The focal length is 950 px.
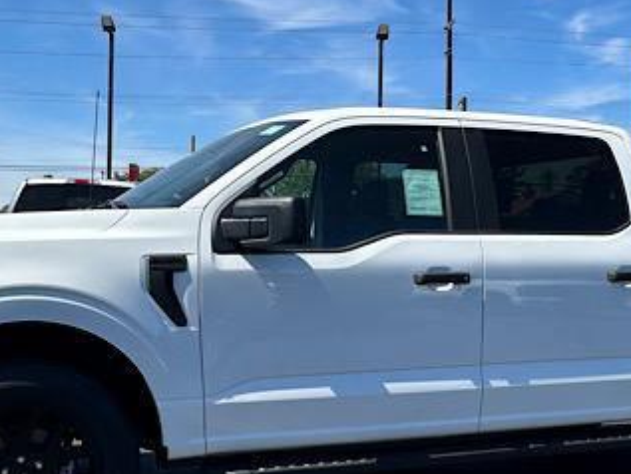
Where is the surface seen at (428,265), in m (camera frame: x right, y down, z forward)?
(0.52, 0.13, 4.34)

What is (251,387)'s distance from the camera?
161 inches

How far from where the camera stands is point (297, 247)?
420 cm

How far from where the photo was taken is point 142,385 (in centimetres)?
412

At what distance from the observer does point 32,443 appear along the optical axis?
3904 millimetres

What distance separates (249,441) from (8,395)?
101cm

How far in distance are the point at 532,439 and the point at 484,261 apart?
95cm

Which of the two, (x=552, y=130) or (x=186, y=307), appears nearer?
(x=186, y=307)

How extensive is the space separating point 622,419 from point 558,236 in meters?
1.01

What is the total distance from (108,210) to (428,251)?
4.75 feet

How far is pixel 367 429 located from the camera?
4.28 meters

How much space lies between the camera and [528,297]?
453 cm

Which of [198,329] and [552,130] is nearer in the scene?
[198,329]

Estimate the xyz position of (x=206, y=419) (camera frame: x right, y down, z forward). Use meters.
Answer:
(-0.46, 0.77, 4.05)

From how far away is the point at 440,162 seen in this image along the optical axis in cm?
466

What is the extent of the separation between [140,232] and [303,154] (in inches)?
33.2

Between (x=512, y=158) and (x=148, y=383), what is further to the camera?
(x=512, y=158)

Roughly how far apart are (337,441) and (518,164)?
1.69 meters

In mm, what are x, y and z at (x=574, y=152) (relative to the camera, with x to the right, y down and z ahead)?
(1376, -450, 5013)

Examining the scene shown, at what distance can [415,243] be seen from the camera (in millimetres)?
4377

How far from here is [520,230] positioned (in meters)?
4.66
